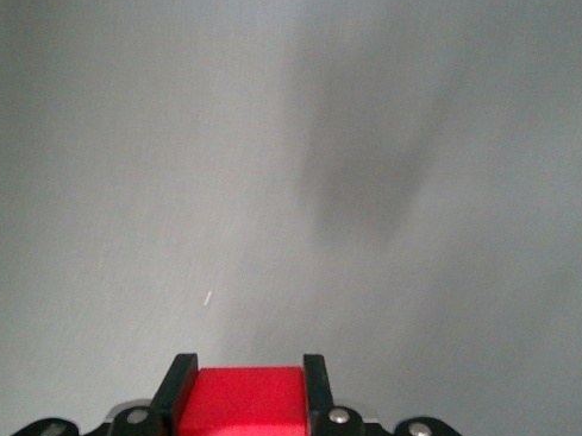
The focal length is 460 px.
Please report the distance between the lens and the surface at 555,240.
23.8 centimetres
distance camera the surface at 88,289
26.1 centimetres
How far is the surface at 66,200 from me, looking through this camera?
24.6 centimetres
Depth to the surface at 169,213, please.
24.5 centimetres
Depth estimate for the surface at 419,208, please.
23.7 centimetres
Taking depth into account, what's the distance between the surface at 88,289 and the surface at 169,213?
7.0 centimetres
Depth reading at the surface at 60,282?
26.1 centimetres
